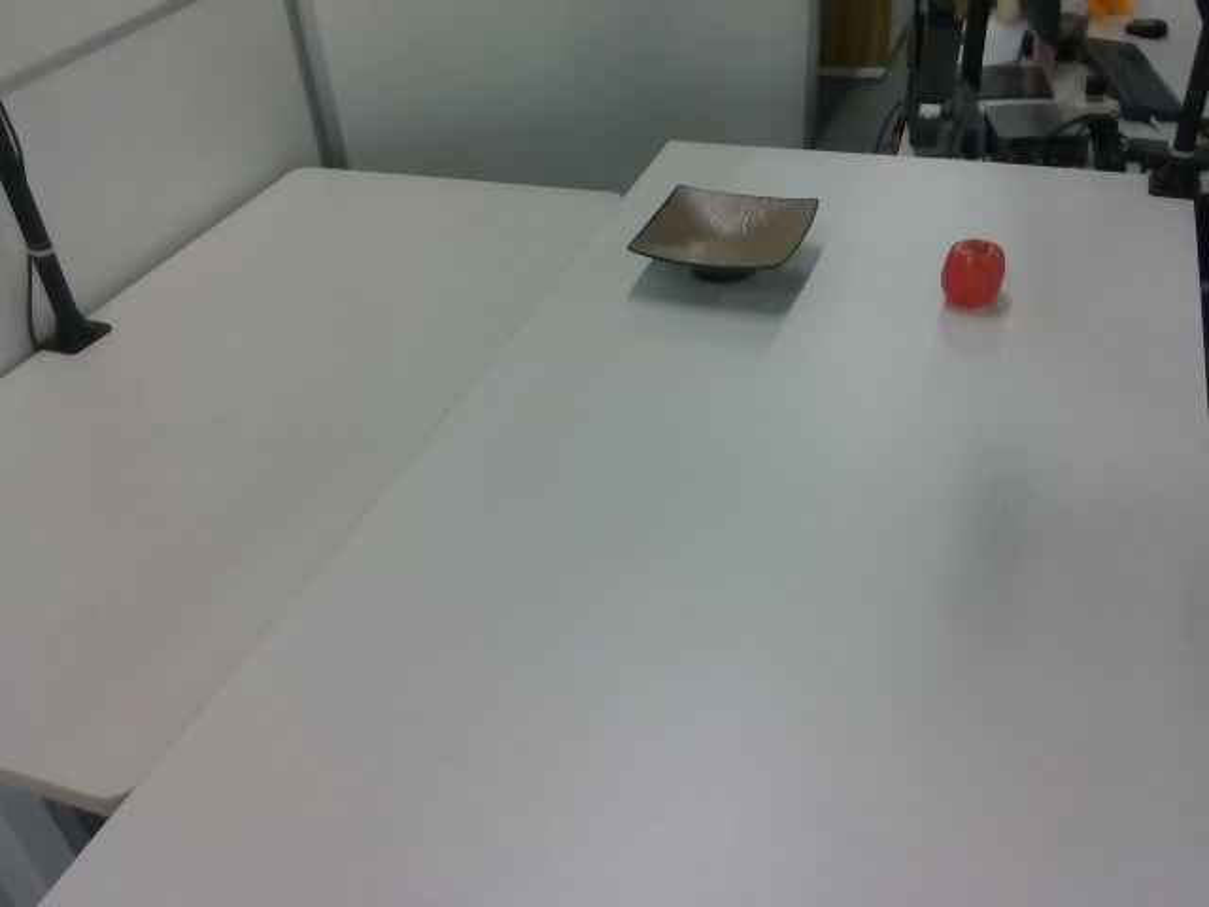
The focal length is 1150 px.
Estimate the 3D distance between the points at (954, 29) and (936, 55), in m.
0.023
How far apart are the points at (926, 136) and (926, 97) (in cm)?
4.1
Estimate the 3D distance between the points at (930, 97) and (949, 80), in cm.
1.9
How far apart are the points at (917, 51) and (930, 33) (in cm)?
4.2
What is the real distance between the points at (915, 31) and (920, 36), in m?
0.007
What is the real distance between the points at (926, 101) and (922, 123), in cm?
2.3
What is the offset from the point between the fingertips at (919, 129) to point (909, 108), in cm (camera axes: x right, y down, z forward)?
0.1, -2.9, 3.4
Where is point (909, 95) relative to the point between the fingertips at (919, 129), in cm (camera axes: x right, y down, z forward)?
-0.1, -3.9, 2.8
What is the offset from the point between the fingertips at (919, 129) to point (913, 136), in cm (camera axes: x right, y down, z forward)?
-1.7, 1.9, -4.4
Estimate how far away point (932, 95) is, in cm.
92.3
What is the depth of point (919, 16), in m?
0.970
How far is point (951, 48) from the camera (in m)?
0.905
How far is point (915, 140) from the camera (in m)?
0.963
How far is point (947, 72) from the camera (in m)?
0.913
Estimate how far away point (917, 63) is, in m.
0.944
